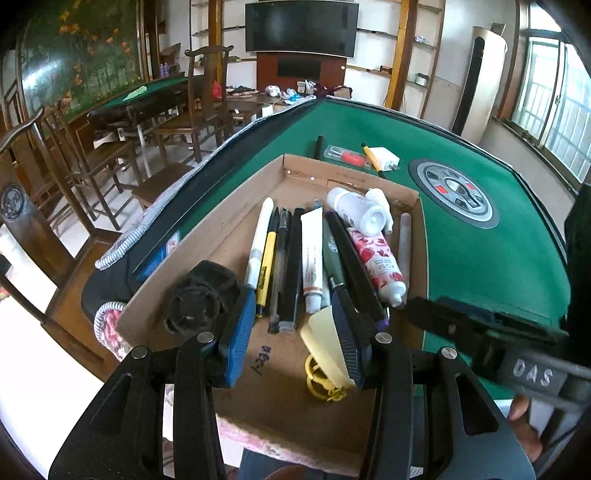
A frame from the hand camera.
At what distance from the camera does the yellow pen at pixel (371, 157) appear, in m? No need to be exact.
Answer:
Approximately 0.36 m.
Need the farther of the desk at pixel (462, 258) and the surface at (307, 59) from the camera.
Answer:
The surface at (307, 59).
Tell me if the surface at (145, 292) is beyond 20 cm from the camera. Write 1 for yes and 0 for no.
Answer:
0
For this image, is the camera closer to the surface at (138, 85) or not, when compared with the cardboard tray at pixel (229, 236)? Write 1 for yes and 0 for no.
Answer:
0
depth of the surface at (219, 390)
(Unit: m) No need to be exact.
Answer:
Approximately 0.13 m.
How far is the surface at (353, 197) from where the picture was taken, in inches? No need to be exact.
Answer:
Approximately 9 in.
